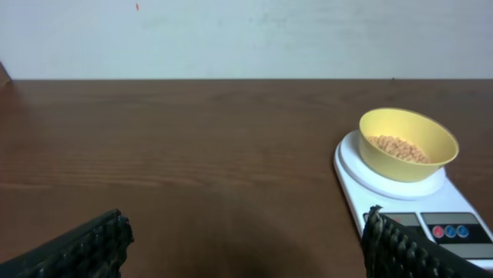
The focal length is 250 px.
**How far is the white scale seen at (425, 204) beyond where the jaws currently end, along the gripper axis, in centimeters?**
around 17.7 cm

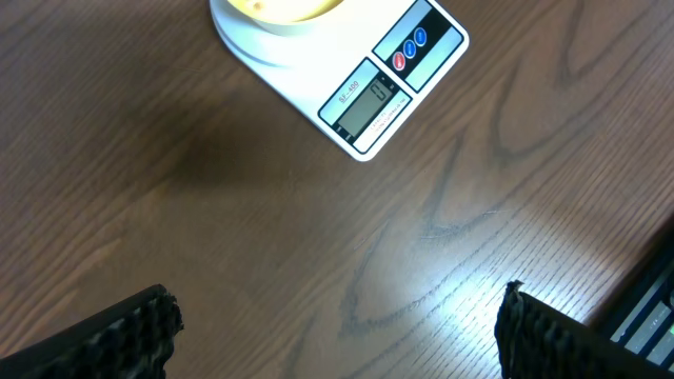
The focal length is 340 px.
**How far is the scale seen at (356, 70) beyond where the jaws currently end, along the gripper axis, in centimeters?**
around 24.1 cm

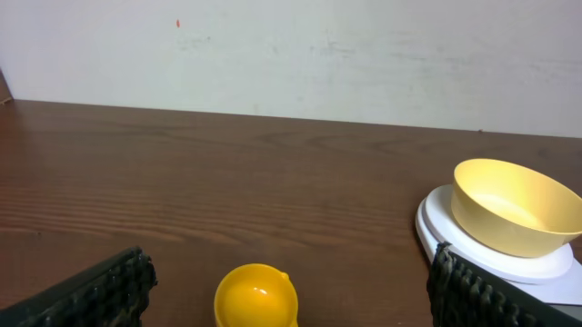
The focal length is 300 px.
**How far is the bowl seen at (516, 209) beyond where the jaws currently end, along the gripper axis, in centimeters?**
around 20.3 cm

